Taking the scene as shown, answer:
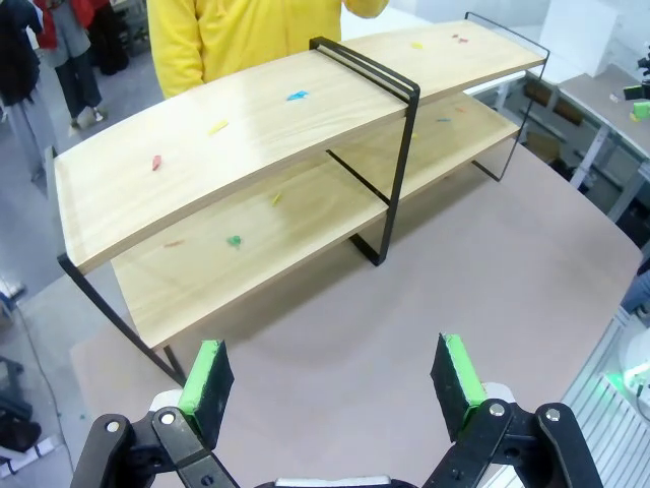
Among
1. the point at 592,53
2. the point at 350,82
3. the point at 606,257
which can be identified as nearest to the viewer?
the point at 350,82

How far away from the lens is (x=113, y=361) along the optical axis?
0.56 meters

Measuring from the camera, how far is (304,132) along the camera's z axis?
375 mm

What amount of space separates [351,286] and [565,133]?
286.7 cm

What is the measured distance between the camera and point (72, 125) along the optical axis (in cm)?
216.7

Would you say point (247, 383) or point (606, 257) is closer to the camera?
point (247, 383)

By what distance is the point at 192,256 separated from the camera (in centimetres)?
49.9

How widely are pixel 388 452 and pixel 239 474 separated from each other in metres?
0.23

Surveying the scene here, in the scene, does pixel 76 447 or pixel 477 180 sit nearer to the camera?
pixel 477 180

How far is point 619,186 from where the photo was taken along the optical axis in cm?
215.6

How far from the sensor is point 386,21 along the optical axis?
55.41 inches

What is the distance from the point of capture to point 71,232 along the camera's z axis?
0.30m

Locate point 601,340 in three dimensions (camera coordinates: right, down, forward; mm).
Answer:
(684, 224, 708)

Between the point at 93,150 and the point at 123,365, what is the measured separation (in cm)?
37.8

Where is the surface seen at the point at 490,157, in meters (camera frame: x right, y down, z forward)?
(0.432, -0.241, 0.877)

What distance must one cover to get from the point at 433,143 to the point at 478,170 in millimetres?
269

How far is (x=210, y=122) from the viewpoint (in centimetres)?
38.9

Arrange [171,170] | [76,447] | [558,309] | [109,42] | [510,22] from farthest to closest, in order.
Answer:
[109,42], [510,22], [76,447], [558,309], [171,170]

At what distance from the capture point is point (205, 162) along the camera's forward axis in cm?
34.8

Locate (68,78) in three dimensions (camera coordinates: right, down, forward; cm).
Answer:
(-167.9, -111.7, 181.2)

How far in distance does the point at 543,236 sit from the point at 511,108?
6.925 ft

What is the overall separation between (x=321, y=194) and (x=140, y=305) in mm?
314

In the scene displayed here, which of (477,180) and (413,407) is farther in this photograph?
(477,180)
